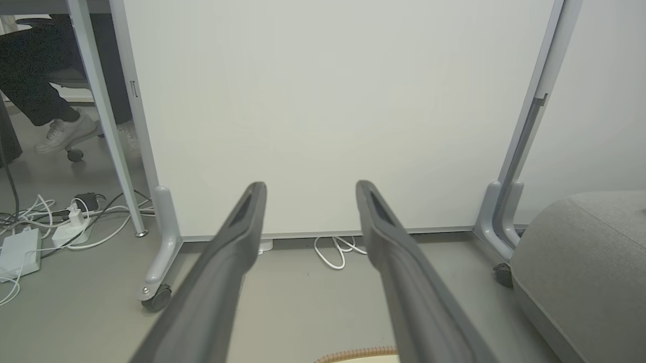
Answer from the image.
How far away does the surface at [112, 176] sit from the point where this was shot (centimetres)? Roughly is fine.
131 cm.

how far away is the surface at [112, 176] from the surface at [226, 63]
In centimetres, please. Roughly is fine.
roughly 114 cm

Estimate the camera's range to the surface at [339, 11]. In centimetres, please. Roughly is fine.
It's about 55 cm away.

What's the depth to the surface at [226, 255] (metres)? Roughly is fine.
About 0.08 m.

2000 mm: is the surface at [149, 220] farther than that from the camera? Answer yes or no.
No.

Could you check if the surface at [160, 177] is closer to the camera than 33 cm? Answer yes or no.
No.

